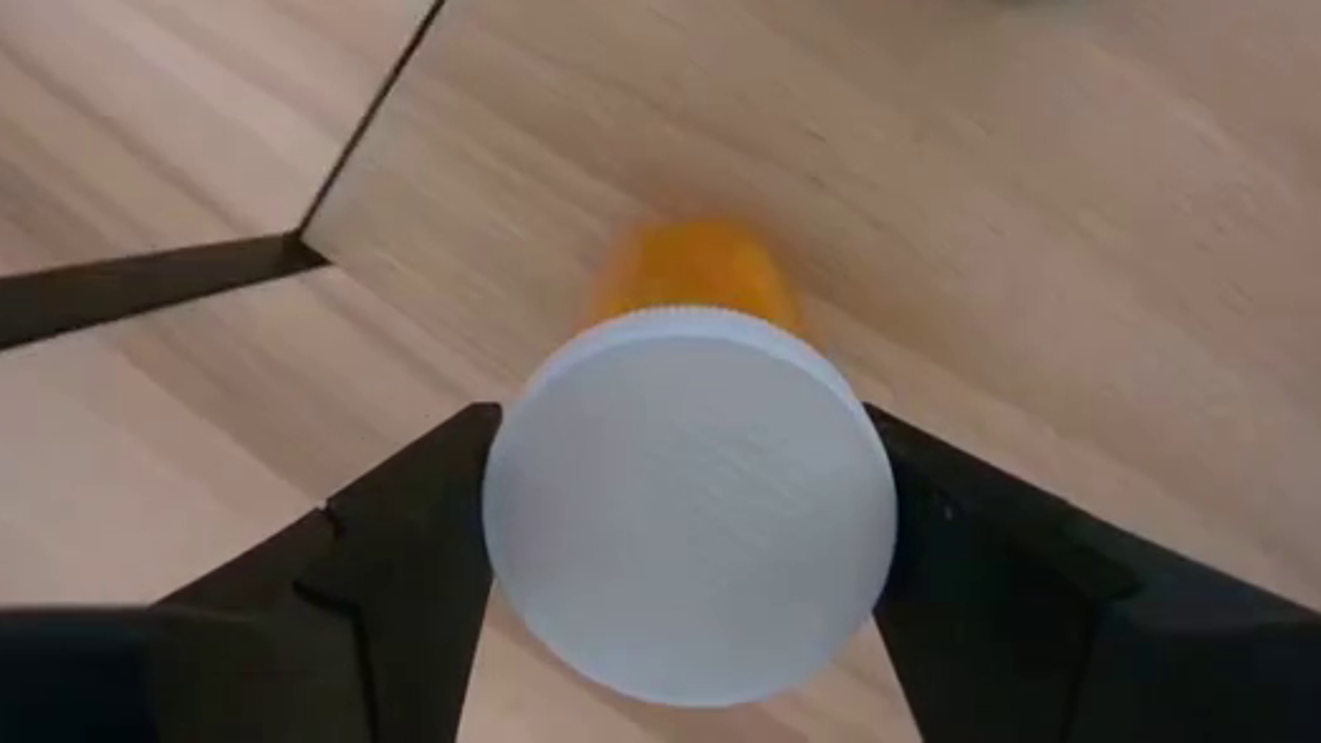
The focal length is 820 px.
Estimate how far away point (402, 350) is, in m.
0.218
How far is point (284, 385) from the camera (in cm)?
22.3
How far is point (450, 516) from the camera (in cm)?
8.0
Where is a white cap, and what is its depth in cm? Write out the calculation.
Location: (693, 506)
Edges: (551, 647), (832, 366)
Span in the image = sqrt((832 - 551)**2 + (647 - 366)**2) = 397 px
True span ~ 4.4 cm
Distance from the camera = focal length * true span / span in the image = 820 * 4.4 / 397 = 9.1 cm
